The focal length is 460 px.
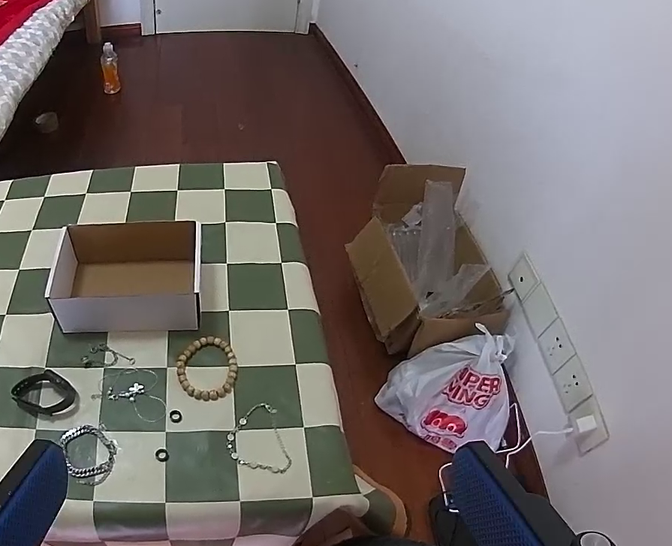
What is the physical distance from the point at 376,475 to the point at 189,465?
22.95 inches

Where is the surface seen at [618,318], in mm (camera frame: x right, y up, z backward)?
(523, -68, -733)

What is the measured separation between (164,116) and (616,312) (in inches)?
64.24

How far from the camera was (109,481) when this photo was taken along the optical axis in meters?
0.401

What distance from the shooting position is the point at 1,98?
86.1cm

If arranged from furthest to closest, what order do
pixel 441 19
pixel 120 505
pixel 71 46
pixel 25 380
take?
pixel 71 46
pixel 441 19
pixel 25 380
pixel 120 505

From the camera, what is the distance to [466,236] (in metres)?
1.162

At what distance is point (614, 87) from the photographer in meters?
0.691

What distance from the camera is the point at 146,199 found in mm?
682

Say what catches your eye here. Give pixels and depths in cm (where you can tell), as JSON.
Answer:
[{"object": "green-and-cream checked table", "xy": [262, 328], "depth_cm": 57.0}, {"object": "empty white cardboard box", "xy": [128, 276], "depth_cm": 57.7}, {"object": "disc necklace", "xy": [258, 438]}, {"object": "black band", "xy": [44, 390]}, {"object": "open carton", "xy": [427, 260], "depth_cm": 117.4}, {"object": "silver chain bracelet", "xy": [89, 453]}]

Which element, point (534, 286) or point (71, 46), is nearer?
point (534, 286)

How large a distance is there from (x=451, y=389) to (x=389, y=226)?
1.588 feet

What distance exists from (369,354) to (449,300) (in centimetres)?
23.4

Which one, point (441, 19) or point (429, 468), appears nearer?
point (429, 468)

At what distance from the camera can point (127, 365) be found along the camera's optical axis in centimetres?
49.5

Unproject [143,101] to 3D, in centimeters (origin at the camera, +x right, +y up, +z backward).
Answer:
(-76.5, 72.5, -169.9)

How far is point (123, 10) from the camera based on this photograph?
2.051m

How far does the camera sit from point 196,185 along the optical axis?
72.5 cm
